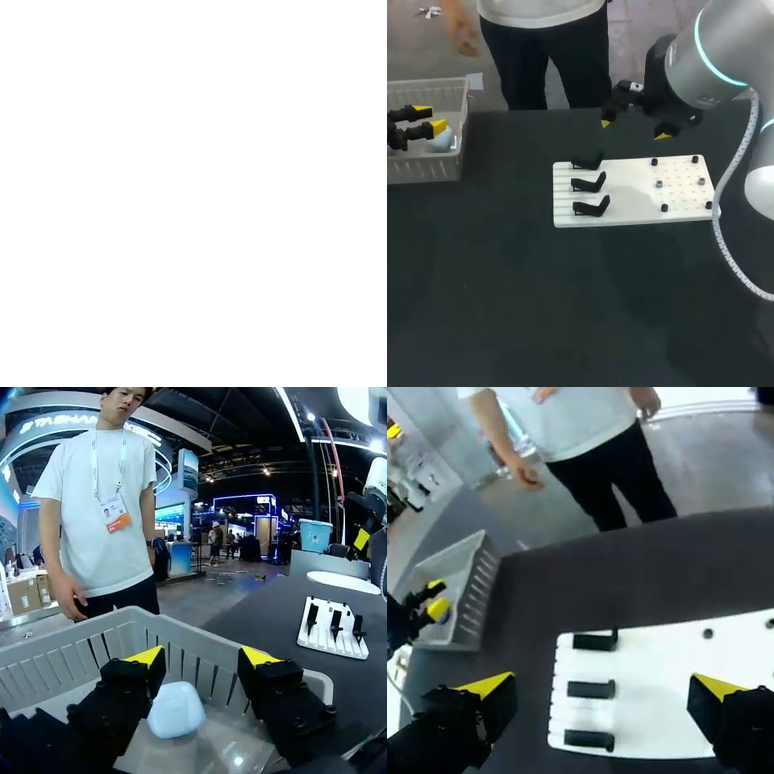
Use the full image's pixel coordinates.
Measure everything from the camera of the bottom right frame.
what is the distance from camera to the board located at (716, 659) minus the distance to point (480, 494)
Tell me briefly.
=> My estimate is -288.6 centimeters.
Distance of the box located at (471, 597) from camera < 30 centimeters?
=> No.
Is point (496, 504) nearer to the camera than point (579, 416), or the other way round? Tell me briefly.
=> Point (579, 416) is in front.
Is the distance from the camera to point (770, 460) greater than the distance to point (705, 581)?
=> Yes.
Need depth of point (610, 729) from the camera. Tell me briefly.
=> Approximately 23.1 centimeters.
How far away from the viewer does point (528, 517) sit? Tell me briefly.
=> It's 200.6 centimeters away.
